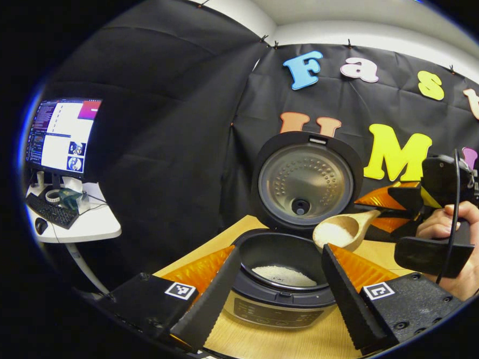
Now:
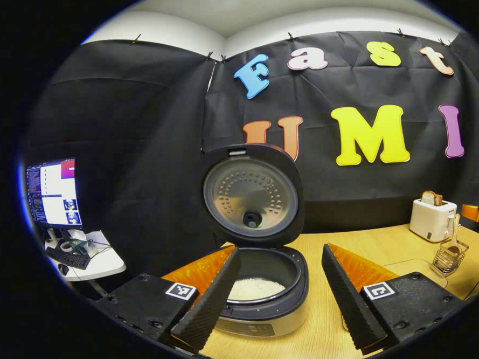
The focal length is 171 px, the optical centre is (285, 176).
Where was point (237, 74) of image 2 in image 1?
[287, 63]
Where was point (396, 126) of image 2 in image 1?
[422, 155]
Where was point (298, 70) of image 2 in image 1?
[349, 77]
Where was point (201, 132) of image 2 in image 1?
[235, 109]
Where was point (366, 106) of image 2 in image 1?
[401, 129]
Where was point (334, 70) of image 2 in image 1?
[382, 87]
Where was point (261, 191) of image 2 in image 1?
[321, 182]
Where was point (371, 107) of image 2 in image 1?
[406, 131]
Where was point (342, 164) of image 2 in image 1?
[366, 175]
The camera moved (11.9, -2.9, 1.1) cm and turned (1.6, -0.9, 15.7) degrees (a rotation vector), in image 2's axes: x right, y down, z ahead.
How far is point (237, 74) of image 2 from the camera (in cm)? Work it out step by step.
Same point in image 1: (287, 63)
Lens distortion: too large to triangulate
Depth by eye: about 87.5 cm
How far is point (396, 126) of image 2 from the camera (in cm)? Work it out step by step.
Same point in image 1: (422, 155)
Lens distortion: too large to triangulate
Depth by eye: about 59.1 cm
